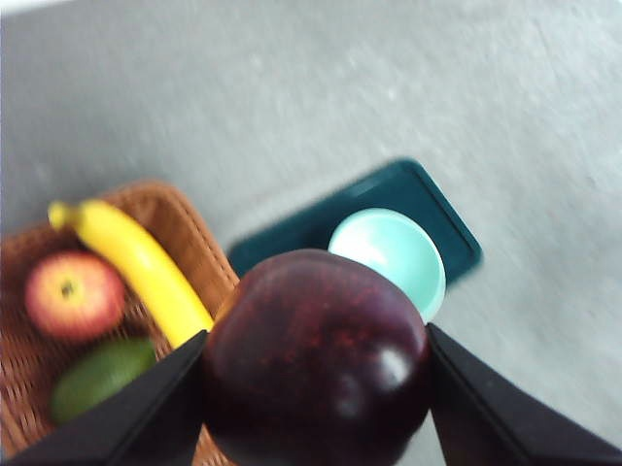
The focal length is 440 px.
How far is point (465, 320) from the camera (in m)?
0.498
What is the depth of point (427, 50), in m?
0.636
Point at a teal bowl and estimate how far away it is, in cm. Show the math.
Position in the image: (379, 238)
Edge pixels: (347, 217), (444, 291)
Apparent span = √((444 - 347)² + (291 - 217)²) = 122 px
True span ≈ 12.3 cm
Distance = focal length · true span / apparent span = 440 · 12.3 / 122 = 44.4 cm
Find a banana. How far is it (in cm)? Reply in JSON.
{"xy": [109, 232], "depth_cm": 36.1}
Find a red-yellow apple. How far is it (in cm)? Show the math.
Position in the image: (74, 291)
Edge pixels: (74, 251), (74, 340)
Apparent span = 340 - 251 = 89 px
True span ≈ 6.9 cm
Distance = focal length · true span / apparent span = 440 · 6.9 / 89 = 34.1 cm
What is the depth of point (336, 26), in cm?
60.9
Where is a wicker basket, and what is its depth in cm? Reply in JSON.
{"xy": [35, 359], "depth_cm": 36.8}
